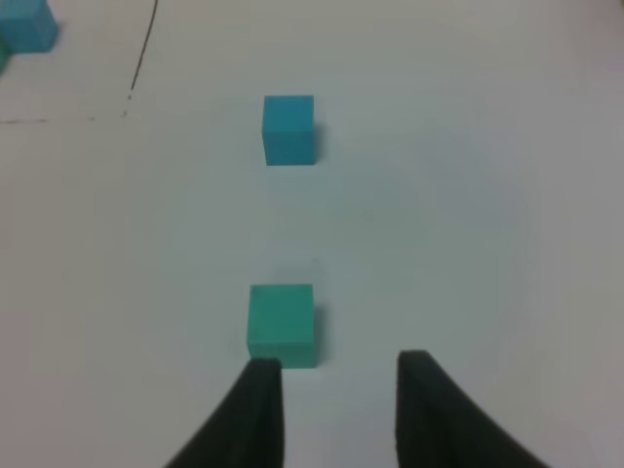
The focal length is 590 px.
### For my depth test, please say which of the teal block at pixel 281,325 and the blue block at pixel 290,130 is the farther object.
blue block

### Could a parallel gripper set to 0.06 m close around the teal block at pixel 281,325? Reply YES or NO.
YES

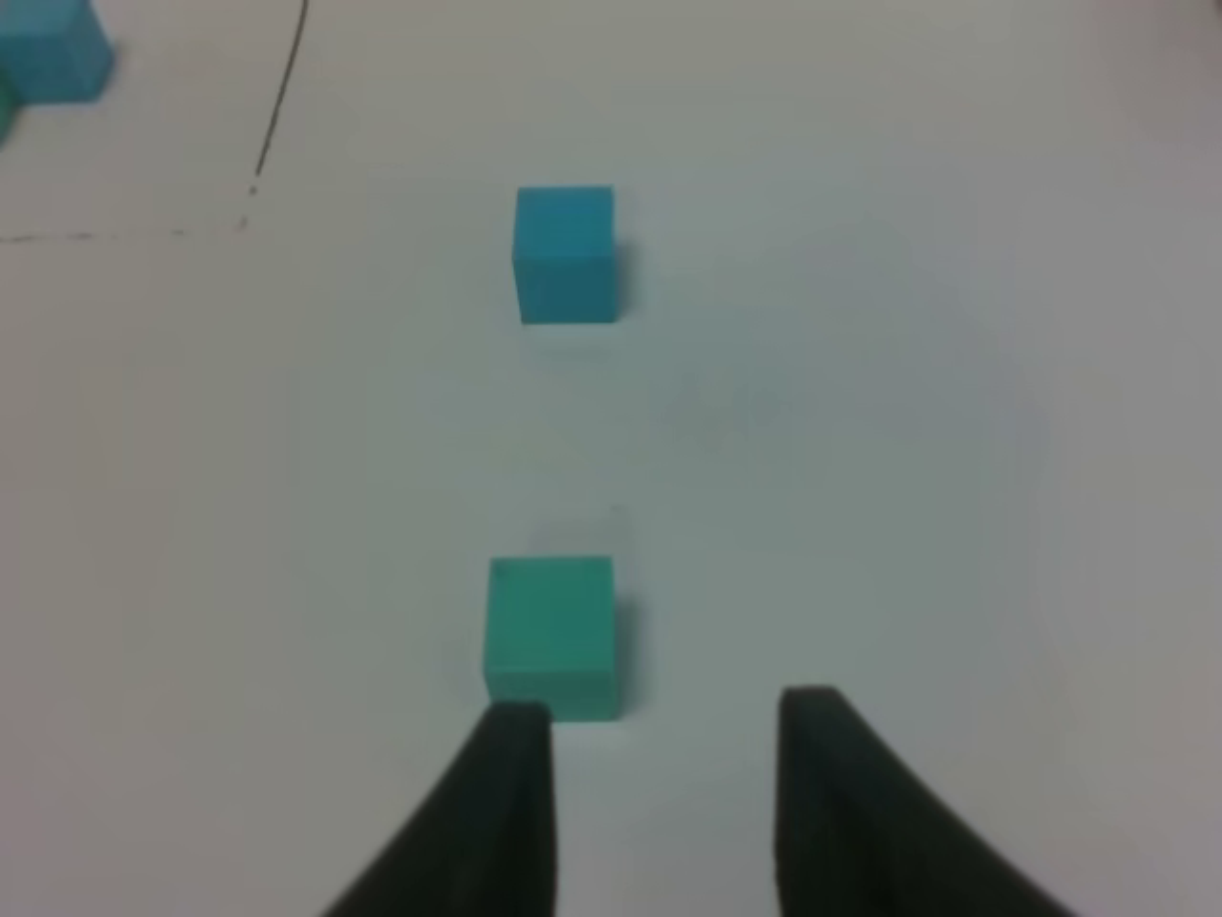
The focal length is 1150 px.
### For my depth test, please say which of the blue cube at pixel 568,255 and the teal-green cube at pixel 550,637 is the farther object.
blue cube

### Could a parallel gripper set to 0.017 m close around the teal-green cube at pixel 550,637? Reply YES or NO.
NO

